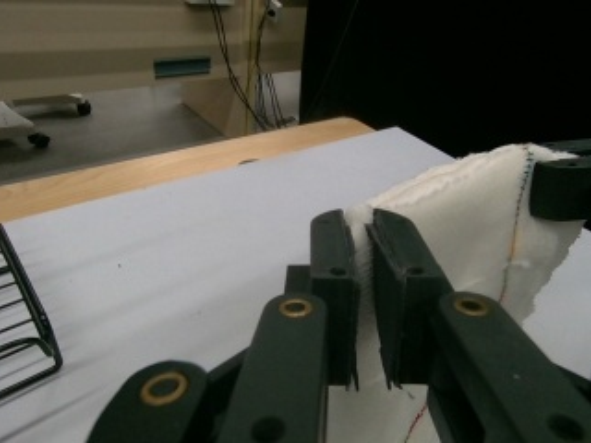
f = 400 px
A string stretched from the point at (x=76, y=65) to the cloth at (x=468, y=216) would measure 4.7 feet.
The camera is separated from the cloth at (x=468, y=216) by 0.4 feet.
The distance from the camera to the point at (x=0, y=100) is 4.0 feet.
